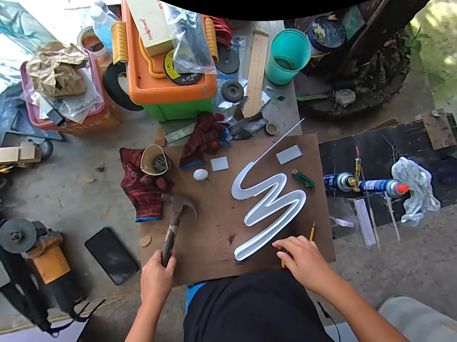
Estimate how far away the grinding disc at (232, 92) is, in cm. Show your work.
Edges: (221, 92), (244, 92)
Real span across the line of sight ~ 7.8 cm
Apparent span = 244 - 221 = 23 px
Focal length ~ 190 px
Distance = focal length * real span / apparent span = 190 * 7.8 / 23 = 64.4 cm
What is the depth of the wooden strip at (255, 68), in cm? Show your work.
Edges: (263, 31), (251, 116)
Real span across the line of sight ~ 29.8 cm
Apparent span = sqrt((263 - 251)**2 + (116 - 31)**2) = 86 px
Distance = focal length * real span / apparent span = 190 * 29.8 / 86 = 65.8 cm
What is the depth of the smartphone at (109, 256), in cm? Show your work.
Edges: (96, 233), (130, 277)
Real span across the line of sight ~ 17.2 cm
Apparent span = sqrt((130 - 96)**2 + (277 - 233)**2) = 56 px
Distance = focal length * real span / apparent span = 190 * 17.2 / 56 = 58.4 cm
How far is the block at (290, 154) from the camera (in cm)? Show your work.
Edges: (277, 159), (300, 149)
Real span across the line of sight ~ 8.2 cm
Apparent span = sqrt((300 - 277)**2 + (159 - 149)**2) = 25 px
Distance = focal length * real span / apparent span = 190 * 8.2 / 25 = 62.3 cm
